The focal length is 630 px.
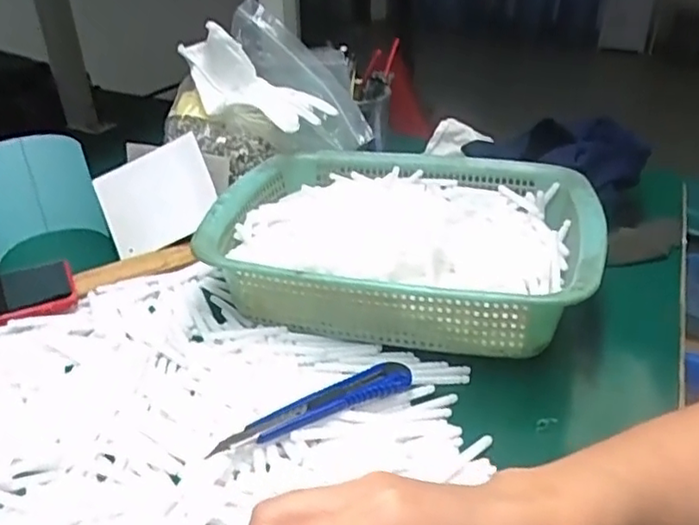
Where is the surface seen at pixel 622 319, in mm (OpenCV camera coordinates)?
(222, 46, 511)

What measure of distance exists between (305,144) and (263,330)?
220 mm

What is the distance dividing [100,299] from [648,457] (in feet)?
1.362

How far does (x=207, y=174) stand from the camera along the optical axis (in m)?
0.582

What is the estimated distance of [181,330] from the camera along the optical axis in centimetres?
49.2

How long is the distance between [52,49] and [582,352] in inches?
28.64

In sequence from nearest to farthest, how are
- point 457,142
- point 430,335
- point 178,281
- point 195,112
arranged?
point 430,335, point 178,281, point 195,112, point 457,142

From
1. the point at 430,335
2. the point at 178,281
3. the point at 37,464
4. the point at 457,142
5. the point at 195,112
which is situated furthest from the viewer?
the point at 457,142

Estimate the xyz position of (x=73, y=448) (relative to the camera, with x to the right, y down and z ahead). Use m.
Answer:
(-0.172, 0.116, 0.392)

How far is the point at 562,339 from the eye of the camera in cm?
47.5

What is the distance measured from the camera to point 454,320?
17.05 inches

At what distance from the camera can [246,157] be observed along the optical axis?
1.976ft

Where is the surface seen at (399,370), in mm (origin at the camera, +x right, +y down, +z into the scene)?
(34, 72, 424)

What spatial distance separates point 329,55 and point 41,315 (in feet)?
1.202

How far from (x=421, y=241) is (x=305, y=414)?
0.168 metres

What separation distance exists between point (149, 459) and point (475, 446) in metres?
0.199

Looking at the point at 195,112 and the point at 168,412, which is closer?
the point at 168,412

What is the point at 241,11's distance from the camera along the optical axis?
0.649m

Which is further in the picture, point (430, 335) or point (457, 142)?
point (457, 142)

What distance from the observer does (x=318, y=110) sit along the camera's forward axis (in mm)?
621

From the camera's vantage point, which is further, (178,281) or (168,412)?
(178,281)

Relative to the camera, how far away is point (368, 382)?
41.7cm

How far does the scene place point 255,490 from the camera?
0.364 meters
